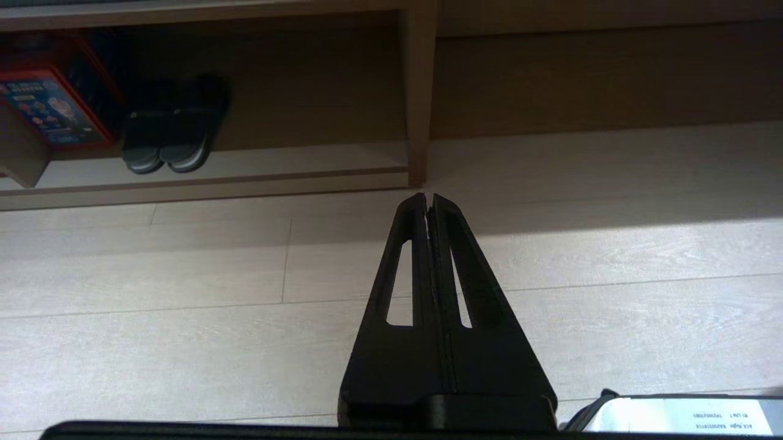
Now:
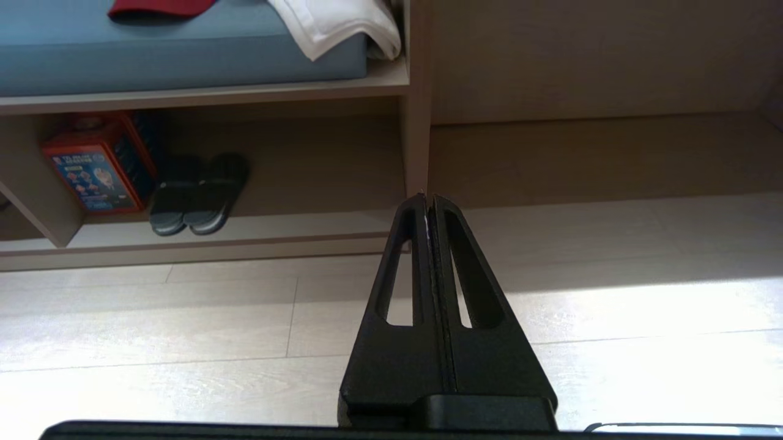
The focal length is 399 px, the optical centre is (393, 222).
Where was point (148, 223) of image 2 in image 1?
[121, 160]
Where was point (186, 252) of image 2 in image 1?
[168, 191]
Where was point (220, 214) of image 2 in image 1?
[200, 148]
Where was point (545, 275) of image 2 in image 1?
[555, 214]
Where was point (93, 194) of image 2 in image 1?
[54, 126]
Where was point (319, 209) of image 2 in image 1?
[310, 141]
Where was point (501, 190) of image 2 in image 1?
[512, 117]
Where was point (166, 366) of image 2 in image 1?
[158, 313]
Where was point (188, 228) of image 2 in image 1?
[166, 165]
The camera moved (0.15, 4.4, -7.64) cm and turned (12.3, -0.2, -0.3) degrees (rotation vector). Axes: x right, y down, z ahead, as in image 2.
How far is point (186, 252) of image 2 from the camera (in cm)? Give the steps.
Match in image 1: (168, 191)
Lens distortion: small
Corrected for the turn = (168, 191) rotated by (-12.3, 0.2, 0.3) degrees = (168, 276)
Disparity in y = 276 - 252 = 24 px
Pixels from centre = 276 - 222 = 54 px
Depth = (focal length × move down - pixels from centre × move ahead) / disparity = (399 × 4.4 - 54 × (-7.64)) / 24 = (1755.6 - (-412.56)) / 24 = 2168.16 / 24 = 90.3 cm
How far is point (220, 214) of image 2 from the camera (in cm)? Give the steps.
Match in image 1: (200, 148)
Lens distortion: small
Corrected for the turn = (200, 148) rotated by (-12.3, 0.2, 0.3) degrees = (205, 234)
Disparity in y = 234 - 214 = 20 px
Pixels from centre = 234 - 222 = 12 px
Depth = (focal length × move down - pixels from centre × move ahead) / disparity = (399 × 4.4 - 12 × (-7.64)) / 20 = (1755.6 - (-91.68)) / 20 = 1847.28 / 20 = 92.4 cm
